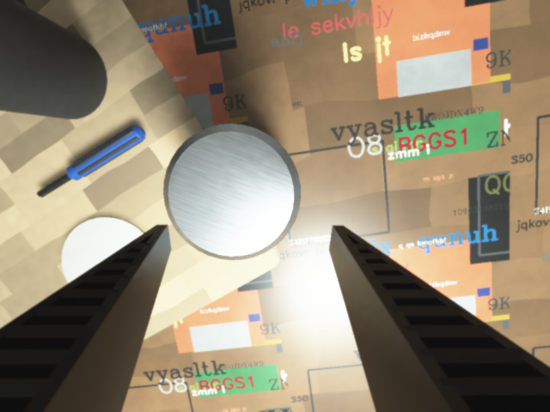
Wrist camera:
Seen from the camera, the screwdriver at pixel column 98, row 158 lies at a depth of twenty-five centimetres.
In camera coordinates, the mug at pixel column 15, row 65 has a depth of sixteen centimetres.
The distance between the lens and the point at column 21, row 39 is sixteen centimetres.
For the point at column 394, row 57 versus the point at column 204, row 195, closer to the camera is the point at column 204, row 195.
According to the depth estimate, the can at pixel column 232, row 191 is sixteen centimetres from the camera.
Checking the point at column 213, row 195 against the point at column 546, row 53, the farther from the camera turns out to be the point at column 546, row 53.
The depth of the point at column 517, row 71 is twenty-six centimetres.
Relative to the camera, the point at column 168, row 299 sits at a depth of twenty-nine centimetres.
